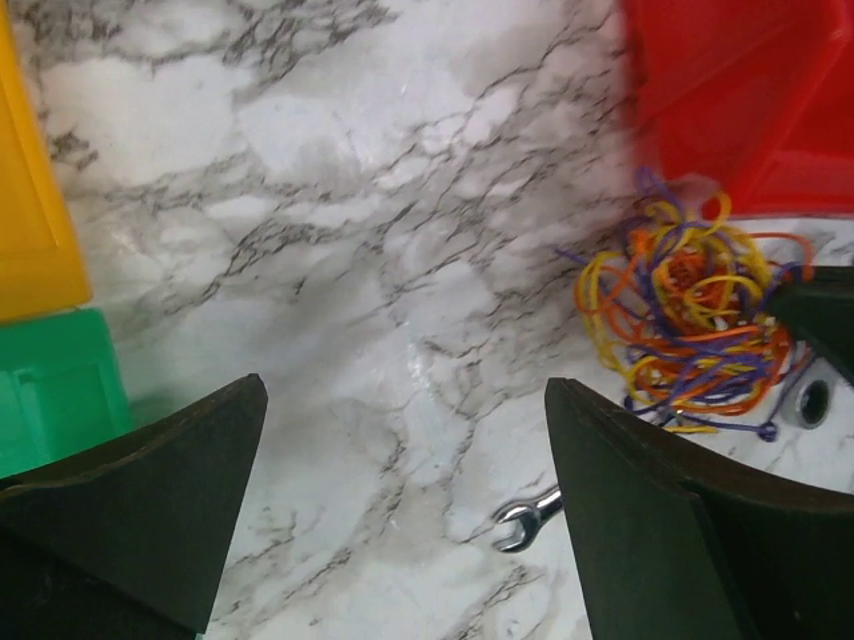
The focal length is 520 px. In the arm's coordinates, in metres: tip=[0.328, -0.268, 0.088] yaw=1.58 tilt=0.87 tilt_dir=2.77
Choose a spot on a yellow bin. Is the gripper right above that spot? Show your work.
Yellow bin: at (43, 274)
Going straight down, the gripper lands at: (344, 359)
Gap right in the image ≈ -0.093 m
Gap up in the image ≈ 0.034 m
Image right, in the arm's axes = (cos(yaw), sin(yaw)) = (cos(1.58), sin(1.58)) = (-0.009, 1.000)
Image up, in the arm's axes = (-sin(yaw), cos(yaw)) = (-1.000, -0.009)
Move = gap right × image right + gap up × image up = -0.093 × (-0.009, 1.000) + 0.034 × (-1.000, -0.009) = (-0.033, -0.093) m
New position = tip + move = (0.328, -0.268) + (-0.033, -0.093) = (0.295, -0.361) m
Length of the move = √((-0.033)² + (-0.093)²) = 0.099 m
Lined up (within 0.02 m)? 0.099 ≥ 0.02, so no
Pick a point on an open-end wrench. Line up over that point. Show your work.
Open-end wrench: at (535, 512)
Going straight down, the gripper lands at: (344, 359)
Gap right in the image ≈ 0.095 m
Gap up in the image ≈ -0.083 m
Image right, in the arm's axes = (cos(yaw), sin(yaw)) = (cos(1.58), sin(1.58)) = (-0.009, 1.000)
Image up, in the arm's axes = (-sin(yaw), cos(yaw)) = (-1.000, -0.009)
Move = gap right × image right + gap up × image up = 0.095 × (-0.009, 1.000) + (-0.083) × (-1.000, -0.009) = (0.082, 0.096) m
New position = tip + move = (0.328, -0.268) + (0.082, 0.096) = (0.410, -0.172) m
Length of the move = √(0.082² + 0.096²) = 0.126 m
Lined up to begin with (within 0.02 m)? 0.126 ≥ 0.02, so no
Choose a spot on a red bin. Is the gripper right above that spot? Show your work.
Red bin: at (745, 80)
Going straight down, the gripper lands at: (344, 359)
Gap right in the image ≈ 0.124 m
Gap up in the image ≈ 0.102 m
Image right, in the arm's axes = (cos(yaw), sin(yaw)) = (cos(1.58), sin(1.58)) = (-0.009, 1.000)
Image up, in the arm's axes = (-sin(yaw), cos(yaw)) = (-1.000, -0.009)
Move = gap right × image right + gap up × image up = 0.124 × (-0.009, 1.000) + 0.102 × (-1.000, -0.009) = (-0.103, 0.123) m
New position = tip + move = (0.328, -0.268) + (-0.103, 0.123) = (0.225, -0.145) m
Length of the move = √((-0.103)² + 0.123²) = 0.160 m
Lined up (within 0.02 m)? 0.160 ≥ 0.02, so no
